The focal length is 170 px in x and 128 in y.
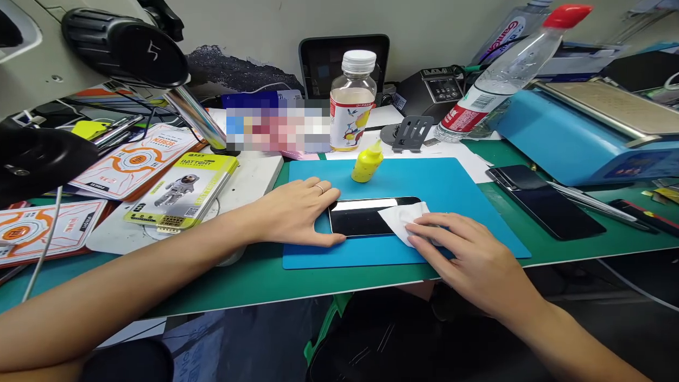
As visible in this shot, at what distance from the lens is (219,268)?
0.695ft

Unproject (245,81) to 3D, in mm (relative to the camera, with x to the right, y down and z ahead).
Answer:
(-224, -344, 373)

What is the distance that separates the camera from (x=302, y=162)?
315 mm

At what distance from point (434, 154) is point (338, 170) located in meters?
0.20

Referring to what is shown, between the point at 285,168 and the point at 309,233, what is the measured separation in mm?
171

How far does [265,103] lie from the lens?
0.38 meters

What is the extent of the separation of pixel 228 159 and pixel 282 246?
0.668 feet

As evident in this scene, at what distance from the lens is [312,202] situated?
0.22m

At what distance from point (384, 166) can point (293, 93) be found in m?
0.32

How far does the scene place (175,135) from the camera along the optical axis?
27.4 centimetres

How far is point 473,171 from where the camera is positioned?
1.125 feet

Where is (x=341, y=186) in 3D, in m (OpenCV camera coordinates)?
(0.003, -0.009, 0.308)

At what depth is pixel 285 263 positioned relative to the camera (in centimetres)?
21.8

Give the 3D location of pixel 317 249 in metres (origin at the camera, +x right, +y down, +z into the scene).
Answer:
(-0.030, 0.104, 0.229)

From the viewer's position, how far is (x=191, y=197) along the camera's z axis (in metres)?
0.22

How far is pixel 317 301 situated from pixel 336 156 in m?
0.95

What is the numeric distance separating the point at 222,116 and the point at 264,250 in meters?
0.36

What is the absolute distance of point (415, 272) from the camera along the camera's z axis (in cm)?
22.7
